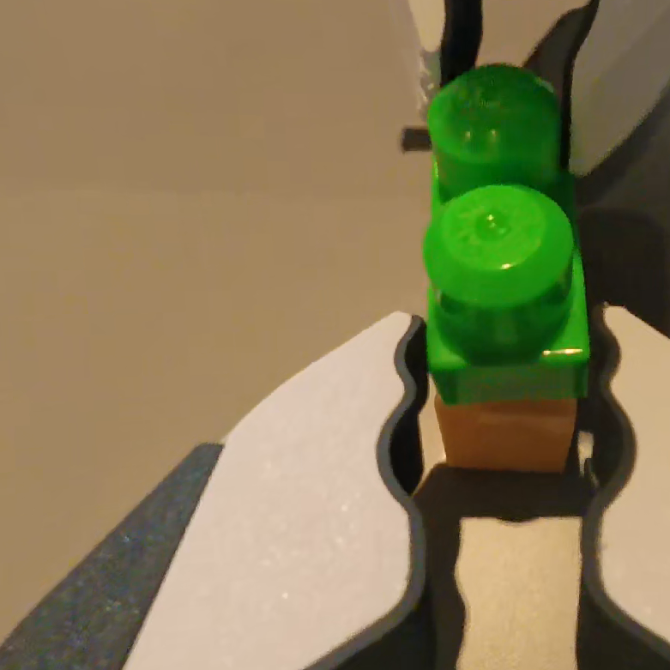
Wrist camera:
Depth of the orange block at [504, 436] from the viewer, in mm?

152 mm

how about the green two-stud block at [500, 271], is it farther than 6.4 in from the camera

no

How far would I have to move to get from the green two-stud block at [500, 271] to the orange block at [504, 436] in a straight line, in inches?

2.1 in

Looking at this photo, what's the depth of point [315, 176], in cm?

24.5 cm

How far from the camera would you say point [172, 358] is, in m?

0.219 m

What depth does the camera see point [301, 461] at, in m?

0.092 m

